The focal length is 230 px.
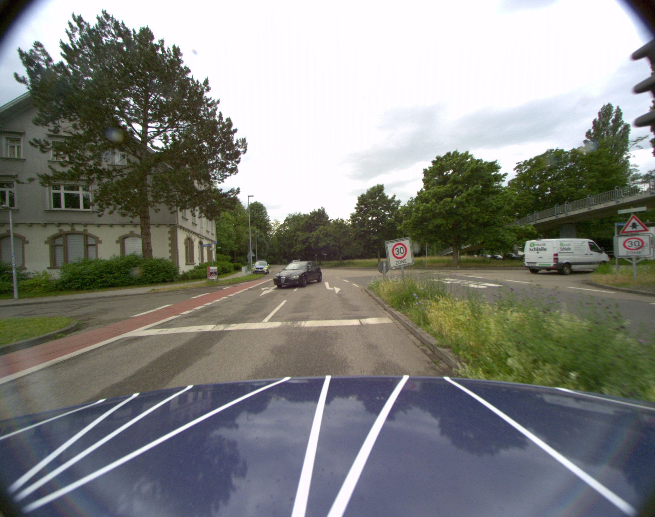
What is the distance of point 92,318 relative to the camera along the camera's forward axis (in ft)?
25.8

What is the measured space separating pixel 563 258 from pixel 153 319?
21.5 meters

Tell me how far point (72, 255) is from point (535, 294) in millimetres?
28819

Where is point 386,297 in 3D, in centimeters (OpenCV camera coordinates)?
(203, 128, 806)

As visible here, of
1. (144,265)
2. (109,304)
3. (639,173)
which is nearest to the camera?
(109,304)

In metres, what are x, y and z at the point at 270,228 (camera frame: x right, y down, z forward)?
(-18.72, -10.38, 73.49)

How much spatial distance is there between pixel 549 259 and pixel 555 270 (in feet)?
2.37

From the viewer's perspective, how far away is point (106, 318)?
25.9 feet

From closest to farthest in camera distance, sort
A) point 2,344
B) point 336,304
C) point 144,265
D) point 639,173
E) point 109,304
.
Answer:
point 2,344
point 336,304
point 109,304
point 144,265
point 639,173

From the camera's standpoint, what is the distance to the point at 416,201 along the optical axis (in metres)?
26.4

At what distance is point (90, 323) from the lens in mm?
7349

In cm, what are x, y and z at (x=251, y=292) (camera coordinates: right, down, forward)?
(-416, 169, 1242)

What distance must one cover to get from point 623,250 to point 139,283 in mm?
25289

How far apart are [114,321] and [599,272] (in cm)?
2056

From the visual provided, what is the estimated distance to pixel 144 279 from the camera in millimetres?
15253

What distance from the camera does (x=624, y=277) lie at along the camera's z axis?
10.6 metres

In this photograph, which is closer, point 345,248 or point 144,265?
point 144,265

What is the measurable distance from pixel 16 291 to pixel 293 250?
54922 mm

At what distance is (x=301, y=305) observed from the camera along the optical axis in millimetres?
8362

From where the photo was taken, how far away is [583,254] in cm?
1489

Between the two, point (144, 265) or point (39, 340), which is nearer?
point (39, 340)

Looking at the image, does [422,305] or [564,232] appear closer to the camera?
[422,305]

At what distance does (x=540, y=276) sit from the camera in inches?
606
